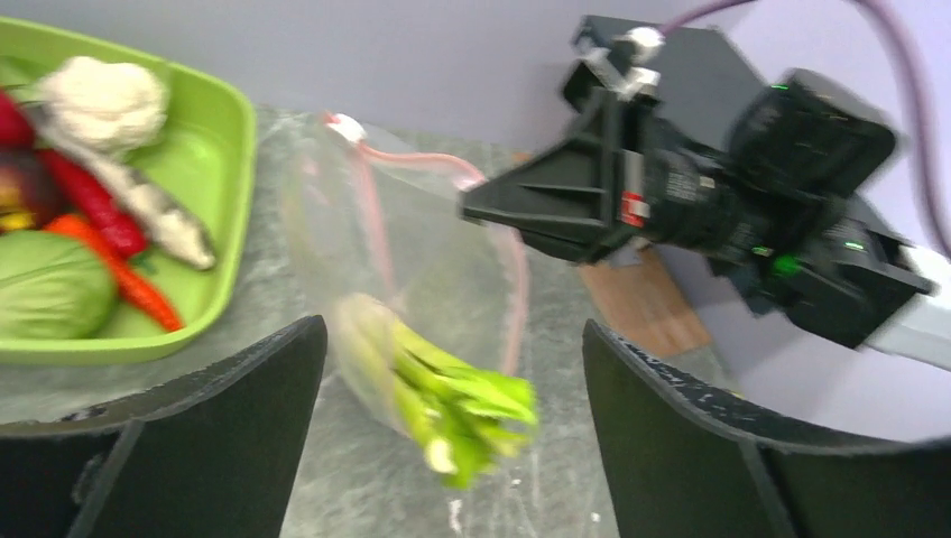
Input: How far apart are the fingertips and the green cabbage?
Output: 36.6 centimeters
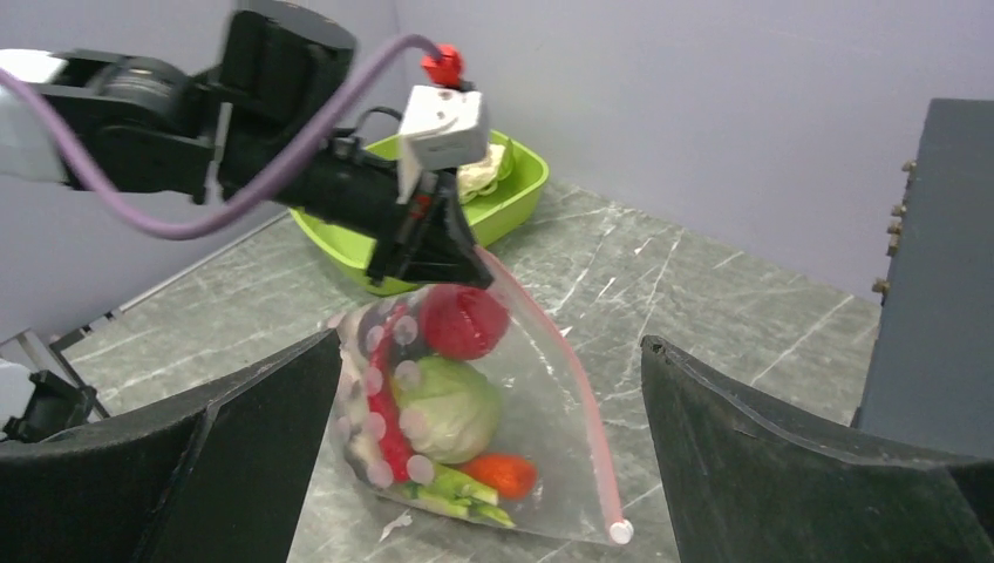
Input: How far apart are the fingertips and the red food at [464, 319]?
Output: 28.1 centimeters
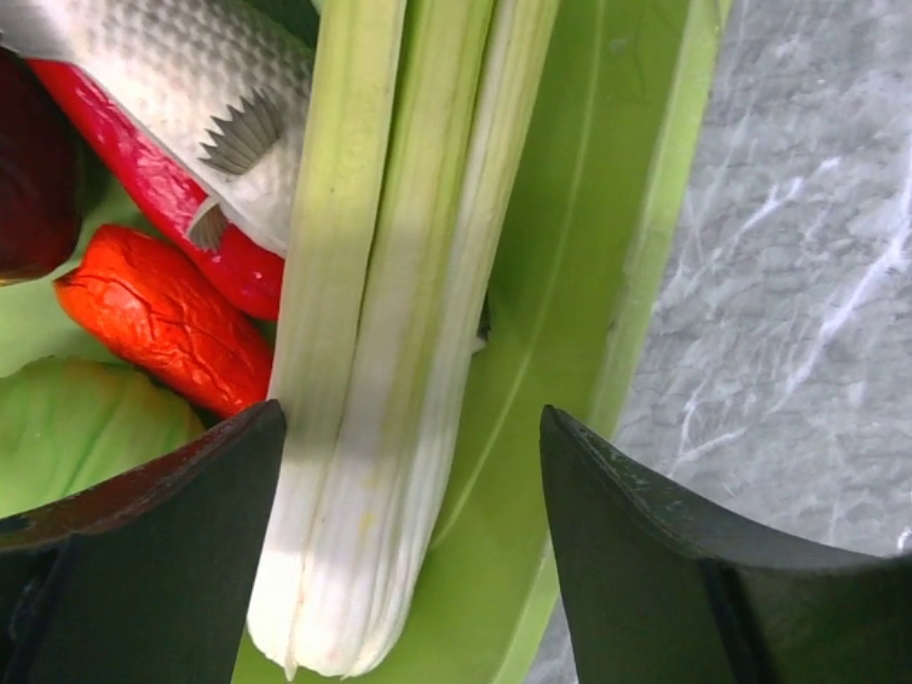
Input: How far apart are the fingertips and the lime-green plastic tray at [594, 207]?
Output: 7.2 centimeters
